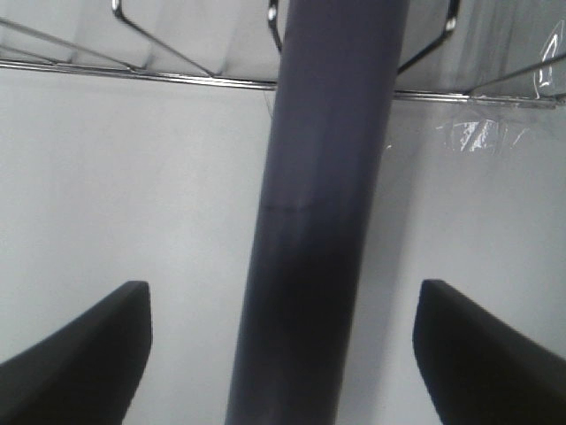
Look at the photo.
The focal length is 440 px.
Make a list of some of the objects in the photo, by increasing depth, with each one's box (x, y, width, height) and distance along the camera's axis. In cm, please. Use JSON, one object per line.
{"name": "dark gray tube", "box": [226, 0, 181, 425], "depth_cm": 10.3}
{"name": "metal wire rack", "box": [0, 0, 566, 109], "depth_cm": 21.1}

